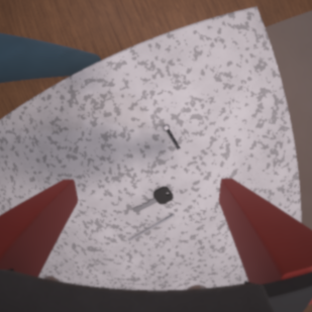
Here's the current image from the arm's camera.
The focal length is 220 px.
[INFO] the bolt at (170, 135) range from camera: 22 cm
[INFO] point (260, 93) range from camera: 20 cm
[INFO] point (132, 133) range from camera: 22 cm
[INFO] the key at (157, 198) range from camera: 25 cm
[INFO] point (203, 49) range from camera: 19 cm
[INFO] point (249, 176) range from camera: 24 cm
